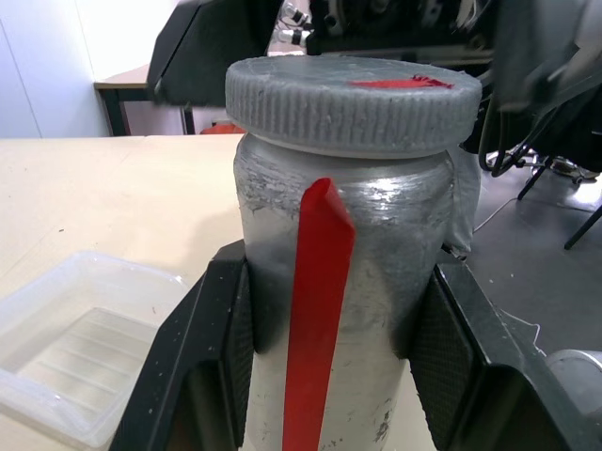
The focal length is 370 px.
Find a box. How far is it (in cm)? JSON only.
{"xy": [56, 377], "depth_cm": 22.2}
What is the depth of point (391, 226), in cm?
6.3
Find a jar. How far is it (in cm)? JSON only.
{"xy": [376, 244], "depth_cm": 6.3}
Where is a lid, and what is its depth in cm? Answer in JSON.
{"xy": [353, 104], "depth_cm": 5.5}
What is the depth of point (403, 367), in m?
0.089
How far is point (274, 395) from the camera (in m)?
0.087
